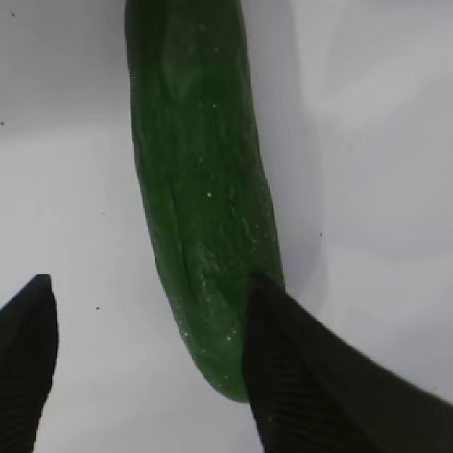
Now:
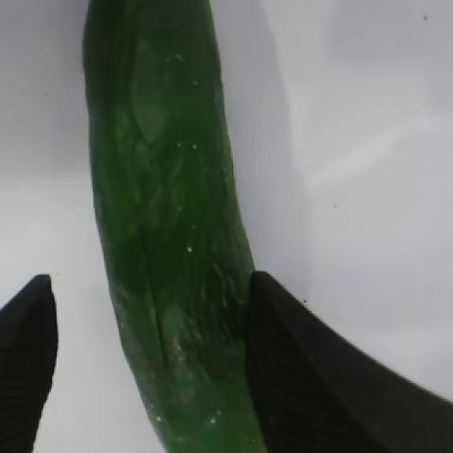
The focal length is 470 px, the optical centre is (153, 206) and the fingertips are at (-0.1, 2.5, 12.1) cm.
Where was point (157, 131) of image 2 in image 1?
[184, 91]
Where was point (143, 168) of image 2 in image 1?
[171, 124]
